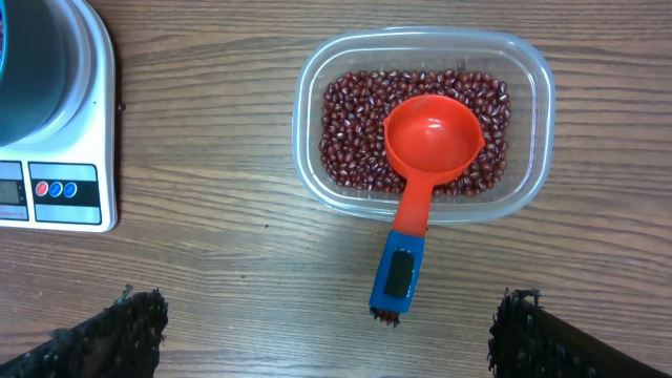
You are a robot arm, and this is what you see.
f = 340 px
Q1. Should the end effector go left or right so it's aligned with the red scoop seen at [431, 142]? Answer in a sentence.
A1. I'm going with right.

Q2. How far must the end effector move forward until its tips are level with the red scoop seen at [431, 142] (mm)? Tell me briefly.
A2. 170 mm forward.

